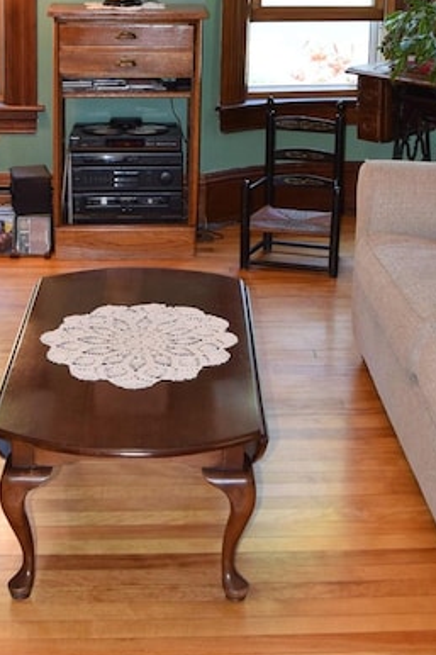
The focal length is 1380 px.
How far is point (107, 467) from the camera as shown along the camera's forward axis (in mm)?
3888

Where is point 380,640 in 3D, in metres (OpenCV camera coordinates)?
(0.36, 0.69, 3.11)

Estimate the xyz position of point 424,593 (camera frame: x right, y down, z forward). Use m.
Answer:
(0.49, 0.62, 3.31)

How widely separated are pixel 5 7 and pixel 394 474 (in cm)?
312

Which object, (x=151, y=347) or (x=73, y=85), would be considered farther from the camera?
(x=73, y=85)

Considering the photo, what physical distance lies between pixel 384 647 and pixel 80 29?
127 inches

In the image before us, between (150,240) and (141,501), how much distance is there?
2.22m

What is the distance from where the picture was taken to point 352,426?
4.19m

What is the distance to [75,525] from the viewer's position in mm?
3583

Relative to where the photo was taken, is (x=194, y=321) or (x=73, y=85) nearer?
(x=194, y=321)

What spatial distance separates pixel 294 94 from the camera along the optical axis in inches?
252

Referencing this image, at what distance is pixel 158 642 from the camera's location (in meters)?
3.09

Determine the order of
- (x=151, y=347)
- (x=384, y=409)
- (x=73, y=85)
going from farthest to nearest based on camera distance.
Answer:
(x=73, y=85) > (x=384, y=409) > (x=151, y=347)

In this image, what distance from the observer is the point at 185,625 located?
10.4ft

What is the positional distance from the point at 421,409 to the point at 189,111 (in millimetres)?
2539

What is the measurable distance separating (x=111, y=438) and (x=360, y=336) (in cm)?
163

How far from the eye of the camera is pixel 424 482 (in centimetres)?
357

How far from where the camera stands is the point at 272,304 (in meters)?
5.22

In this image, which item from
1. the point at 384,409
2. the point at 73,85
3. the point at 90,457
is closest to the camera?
the point at 90,457

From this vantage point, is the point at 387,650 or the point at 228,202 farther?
the point at 228,202

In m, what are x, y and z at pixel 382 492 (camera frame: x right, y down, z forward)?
(0.44, 0.44, 3.79)

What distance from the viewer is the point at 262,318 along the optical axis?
16.7 ft

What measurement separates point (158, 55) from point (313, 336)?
1462 mm
